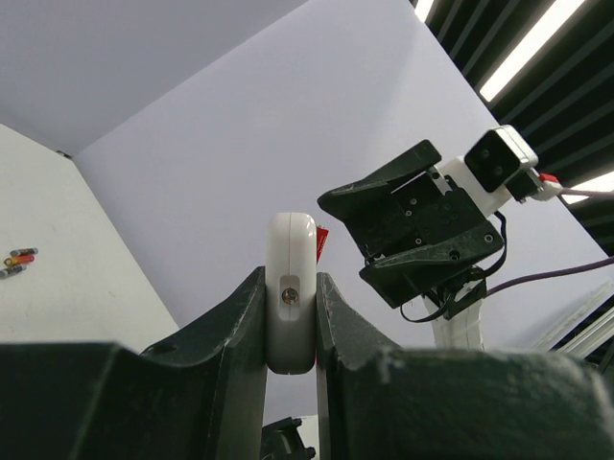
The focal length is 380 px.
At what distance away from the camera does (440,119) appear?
90.6 centimetres

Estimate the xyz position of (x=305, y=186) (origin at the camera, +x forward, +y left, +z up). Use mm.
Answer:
(886, -1, 113)

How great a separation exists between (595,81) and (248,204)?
180.8cm

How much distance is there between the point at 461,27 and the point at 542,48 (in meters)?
0.585

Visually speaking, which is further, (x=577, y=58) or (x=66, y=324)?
(x=577, y=58)

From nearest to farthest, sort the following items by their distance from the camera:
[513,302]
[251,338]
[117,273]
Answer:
[251,338], [117,273], [513,302]

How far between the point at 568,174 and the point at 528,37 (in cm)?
81.8

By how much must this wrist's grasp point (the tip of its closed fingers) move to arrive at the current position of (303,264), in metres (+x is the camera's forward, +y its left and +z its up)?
(-0.029, -0.005, 0.008)

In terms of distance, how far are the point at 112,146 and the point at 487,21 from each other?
212.5 centimetres

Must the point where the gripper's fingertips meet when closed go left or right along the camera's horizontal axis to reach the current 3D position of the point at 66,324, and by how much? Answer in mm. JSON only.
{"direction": "left", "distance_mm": 305}

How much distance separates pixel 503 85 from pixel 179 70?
1.994 m

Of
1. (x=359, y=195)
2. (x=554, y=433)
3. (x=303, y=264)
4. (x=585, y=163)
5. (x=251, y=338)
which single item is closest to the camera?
(x=554, y=433)

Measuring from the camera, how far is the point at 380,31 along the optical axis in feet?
3.094

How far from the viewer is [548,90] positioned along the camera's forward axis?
6.552ft

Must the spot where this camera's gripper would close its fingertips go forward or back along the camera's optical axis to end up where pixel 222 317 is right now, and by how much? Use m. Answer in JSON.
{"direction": "back", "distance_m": 0.058}

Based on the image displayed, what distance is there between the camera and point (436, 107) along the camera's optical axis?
0.912 meters

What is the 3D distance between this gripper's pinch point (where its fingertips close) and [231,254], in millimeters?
735

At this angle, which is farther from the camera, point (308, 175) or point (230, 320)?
point (308, 175)

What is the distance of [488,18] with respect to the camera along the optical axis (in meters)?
2.066

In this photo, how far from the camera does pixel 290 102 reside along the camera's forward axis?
92.1 centimetres

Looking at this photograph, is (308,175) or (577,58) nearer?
(308,175)

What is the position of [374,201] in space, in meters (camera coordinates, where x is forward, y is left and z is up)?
(0.317, -0.058, 0.027)

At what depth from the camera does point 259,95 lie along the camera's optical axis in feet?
3.041

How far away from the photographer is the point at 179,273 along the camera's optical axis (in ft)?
2.826

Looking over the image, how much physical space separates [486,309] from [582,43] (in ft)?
5.285

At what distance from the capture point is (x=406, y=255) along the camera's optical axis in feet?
0.860

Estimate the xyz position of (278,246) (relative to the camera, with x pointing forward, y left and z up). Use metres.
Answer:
(0.123, 0.009, -0.004)
